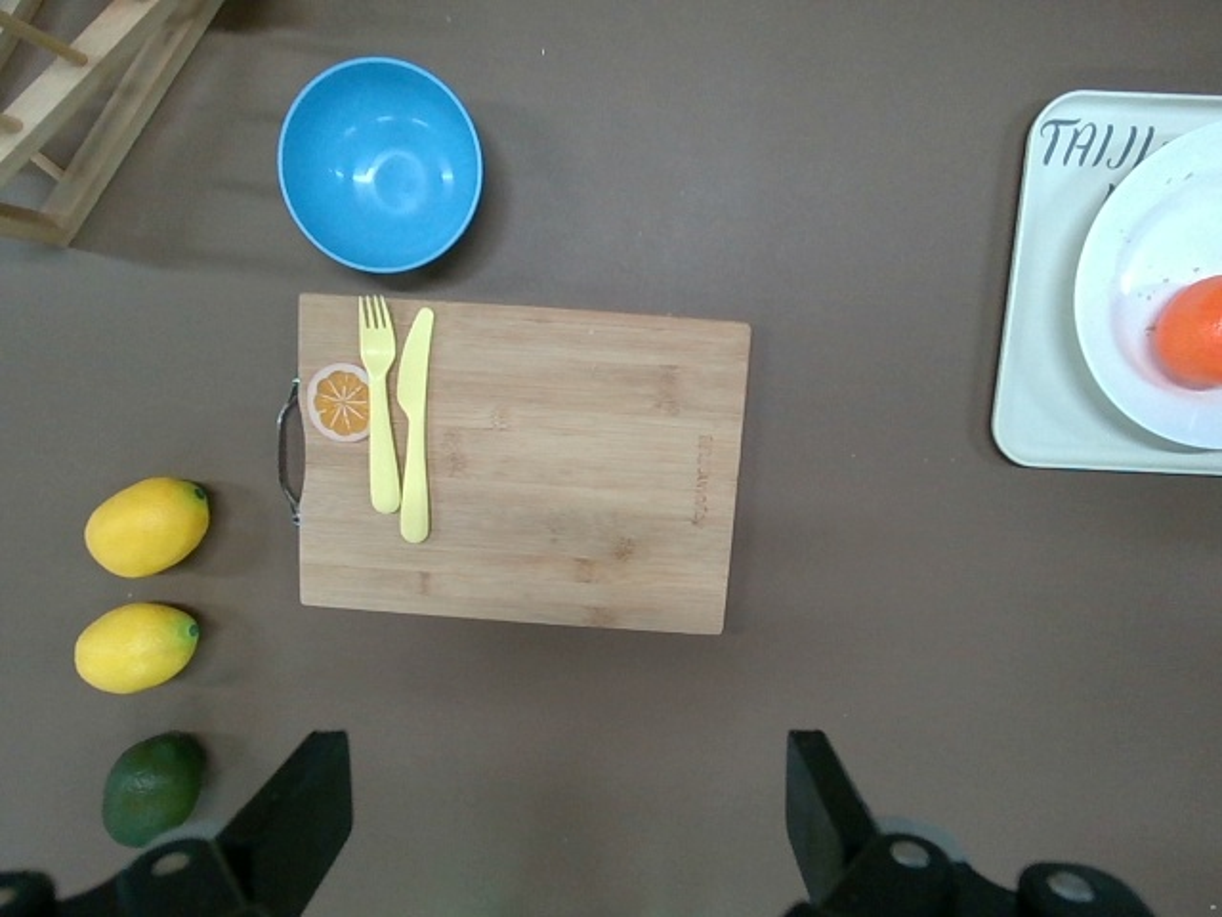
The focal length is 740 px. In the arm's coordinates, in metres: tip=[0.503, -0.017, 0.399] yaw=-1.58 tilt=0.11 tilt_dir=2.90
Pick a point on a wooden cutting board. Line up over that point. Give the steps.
Wooden cutting board: pixel (587, 428)
Where the gripper would land: (616, 448)
Offset right in the picture ≈ -0.021 m
Offset up in the picture ≈ 0.016 m
Picture right, in the arm's axes = (cos(yaw), sin(yaw)) = (cos(-1.58), sin(-1.58)) = (-0.009, -1.000)
Picture up, in the arm's axes = (-sin(yaw), cos(yaw)) = (1.000, -0.009)
Move = offset right × picture right + offset up × picture up = -0.021 × (-0.009, -1.000) + 0.016 × (1.000, -0.009) = (0.016, 0.021) m
Target = tip + move = (0.503, -0.017) + (0.016, 0.021) = (0.519, 0.004) m
Distance to move = √(0.016² + 0.021²) = 0.026 m
Lined up before moving (within 0.02 m)? 0.026 ≥ 0.02, so no
